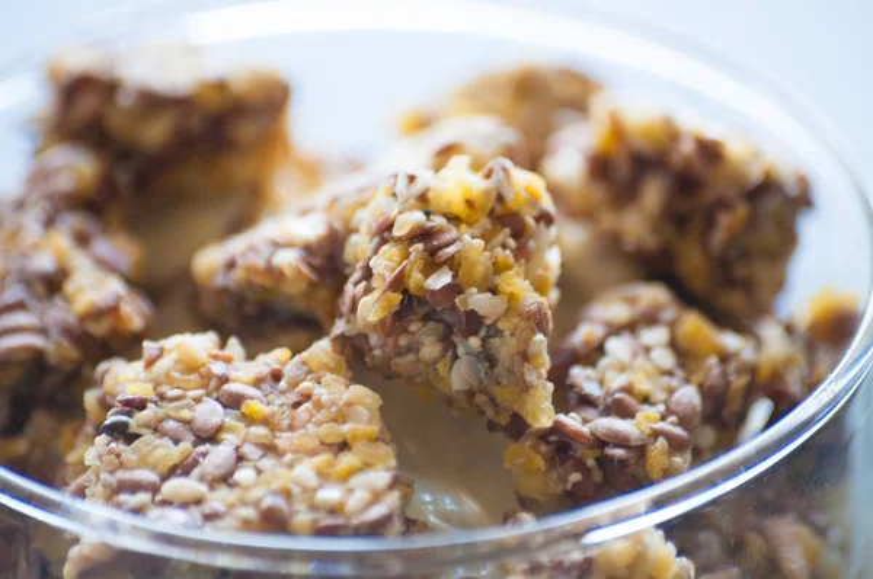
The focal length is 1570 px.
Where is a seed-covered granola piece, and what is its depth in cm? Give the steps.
Pixel: (668, 390)
Edge pixels: (505, 457), (854, 314)
Apparent span = √((854 − 505)² + (457 − 314)²) = 377 px
Real span ≈ 3.1 cm
Depth = focal length × real span / apparent span = 1570 × 3.1 / 377 = 12.9 cm
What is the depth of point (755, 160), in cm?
14.2
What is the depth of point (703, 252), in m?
0.14
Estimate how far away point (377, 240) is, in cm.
11.9
